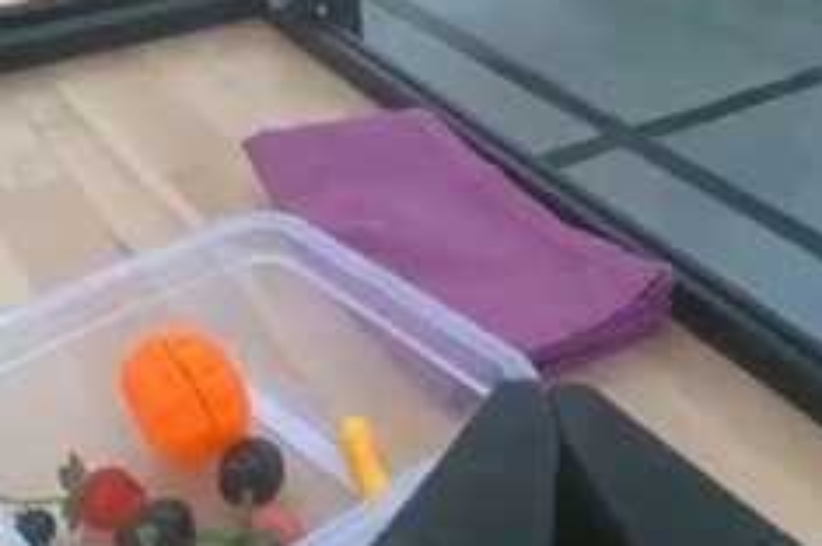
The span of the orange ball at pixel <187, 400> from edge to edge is 4.1 cm.
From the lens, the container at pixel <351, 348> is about 45.2 cm away.
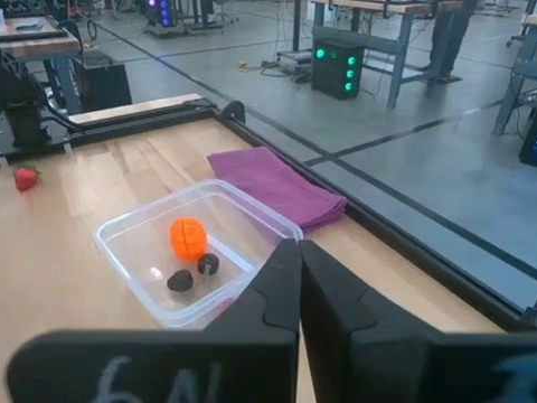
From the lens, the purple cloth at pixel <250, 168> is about 60.1 cm away.
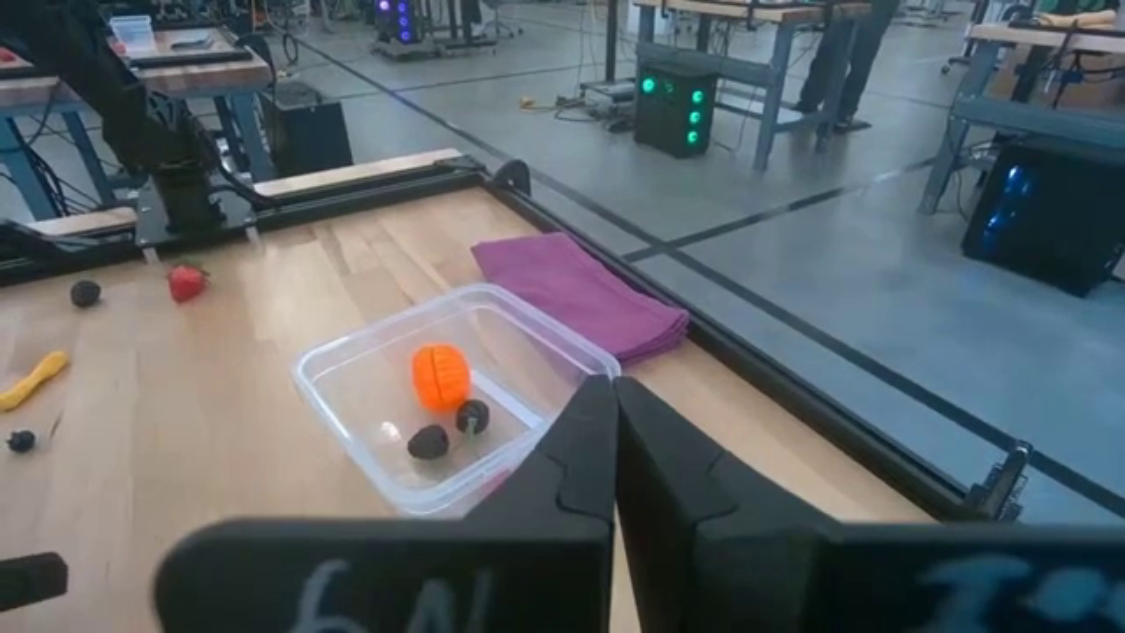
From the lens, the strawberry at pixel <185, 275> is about 57.4 cm away.
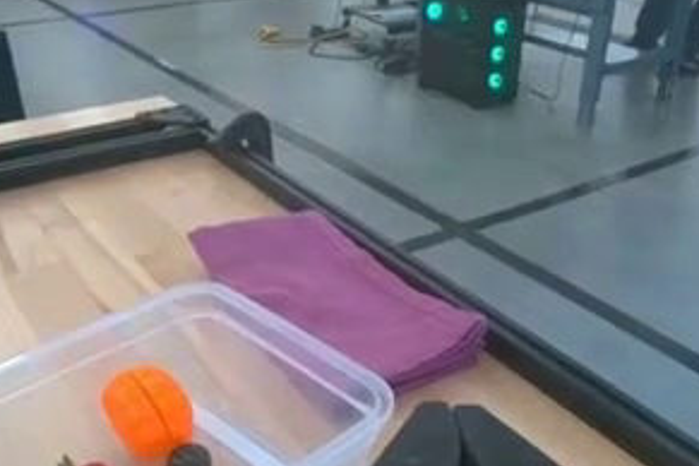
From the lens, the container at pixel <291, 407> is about 45.5 cm away.
